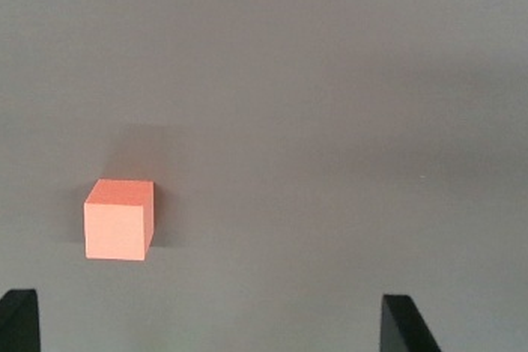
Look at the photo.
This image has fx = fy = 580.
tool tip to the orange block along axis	0.41 m
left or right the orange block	left
